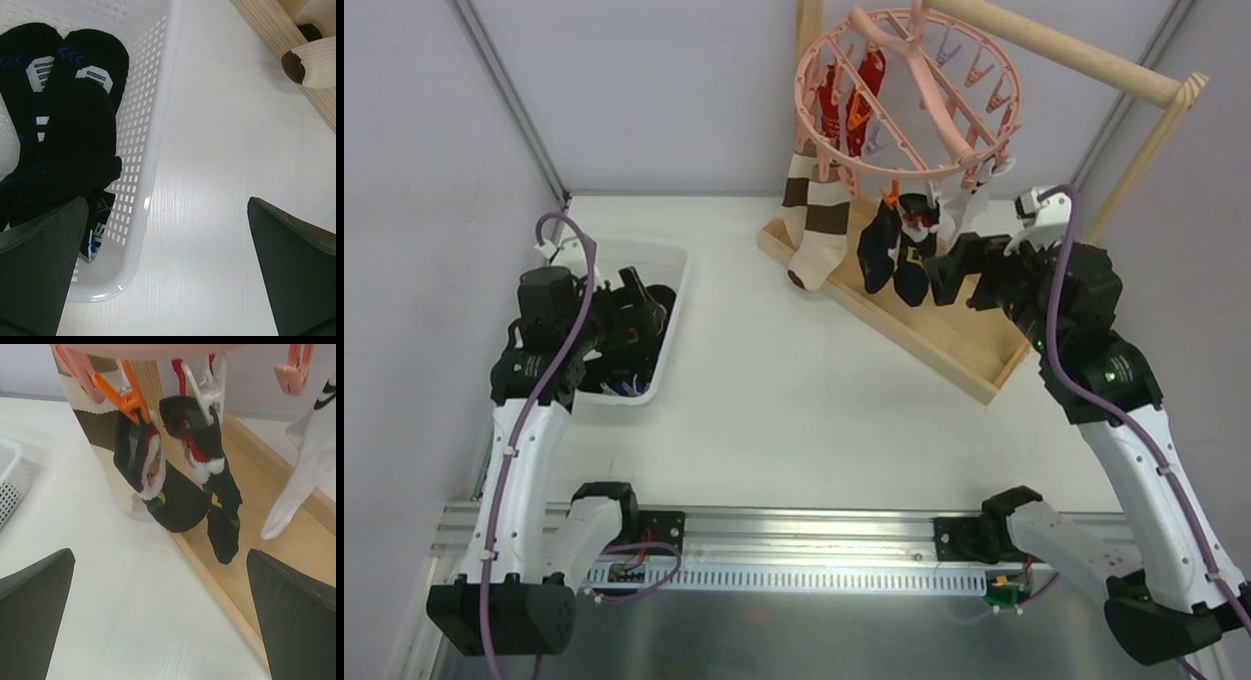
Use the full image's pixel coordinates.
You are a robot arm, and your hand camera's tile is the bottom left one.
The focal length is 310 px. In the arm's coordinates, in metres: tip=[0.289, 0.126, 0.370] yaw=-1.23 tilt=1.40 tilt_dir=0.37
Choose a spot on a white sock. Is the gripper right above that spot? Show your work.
White sock: pixel (316, 431)
Going straight down, the gripper lands at: (207, 649)
Error right in the image ≈ 0.133 m
Error up in the image ≈ 0.157 m
Image right, in the arm's axes = (cos(yaw), sin(yaw)) = (cos(-1.23), sin(-1.23)) = (0.334, -0.942)
Image up, in the arm's axes = (-sin(yaw), cos(yaw)) = (0.942, 0.334)
Move = error right · image right + error up · image up = 0.133 · (0.334, -0.942) + 0.157 · (0.942, 0.334) = (0.192, -0.073) m
New position = tip + move = (0.289, 0.126) + (0.192, -0.073) = (0.481, 0.053) m
Length of the move = √(0.192² + (-0.073)²) = 0.205 m
Lined up (within 0.02 m)? 0.205 ≥ 0.02, so no
